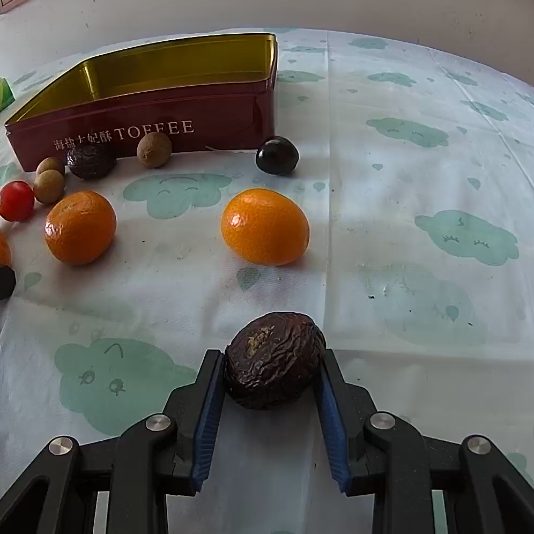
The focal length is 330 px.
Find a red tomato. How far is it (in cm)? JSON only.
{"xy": [15, 202], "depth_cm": 17.5}
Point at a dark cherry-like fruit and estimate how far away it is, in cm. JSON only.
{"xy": [277, 157], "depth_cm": 19.0}
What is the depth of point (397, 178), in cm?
20.1
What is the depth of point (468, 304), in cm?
14.3
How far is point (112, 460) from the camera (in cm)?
6.6
